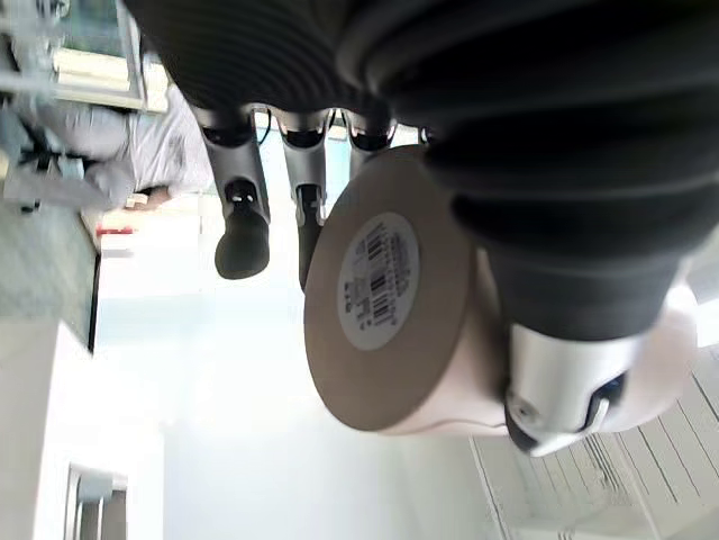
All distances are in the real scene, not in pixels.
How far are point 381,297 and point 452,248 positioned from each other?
3.2 centimetres

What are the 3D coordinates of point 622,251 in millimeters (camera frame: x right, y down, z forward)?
(43, -7, 60)

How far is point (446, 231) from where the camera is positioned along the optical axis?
98 mm

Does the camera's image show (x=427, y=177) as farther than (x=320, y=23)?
Yes

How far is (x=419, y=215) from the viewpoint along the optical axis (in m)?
0.108

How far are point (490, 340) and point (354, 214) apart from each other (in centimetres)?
6.8

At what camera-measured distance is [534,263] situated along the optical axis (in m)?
0.069

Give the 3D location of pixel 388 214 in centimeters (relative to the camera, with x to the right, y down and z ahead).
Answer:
(0.7, -2.6, 11.9)

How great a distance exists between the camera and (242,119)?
0.148m

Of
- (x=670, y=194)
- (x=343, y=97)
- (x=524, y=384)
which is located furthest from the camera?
(x=343, y=97)

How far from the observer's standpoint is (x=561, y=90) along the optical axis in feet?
0.161

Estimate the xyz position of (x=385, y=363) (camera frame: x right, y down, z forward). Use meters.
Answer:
(0.006, 0.024, 0.114)

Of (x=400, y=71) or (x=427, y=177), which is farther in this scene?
(x=427, y=177)

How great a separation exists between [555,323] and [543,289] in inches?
0.40

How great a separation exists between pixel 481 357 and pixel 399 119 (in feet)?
0.213

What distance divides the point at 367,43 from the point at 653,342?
132mm

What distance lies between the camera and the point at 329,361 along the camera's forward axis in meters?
0.133

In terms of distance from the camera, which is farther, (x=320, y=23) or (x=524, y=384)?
(x=524, y=384)

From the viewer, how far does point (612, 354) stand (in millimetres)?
79

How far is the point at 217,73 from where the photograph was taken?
10.7 centimetres

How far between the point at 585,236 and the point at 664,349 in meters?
0.095

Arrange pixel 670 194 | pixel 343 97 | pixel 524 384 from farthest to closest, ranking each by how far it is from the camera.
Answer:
pixel 343 97 > pixel 524 384 > pixel 670 194

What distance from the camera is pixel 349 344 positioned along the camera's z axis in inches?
4.94
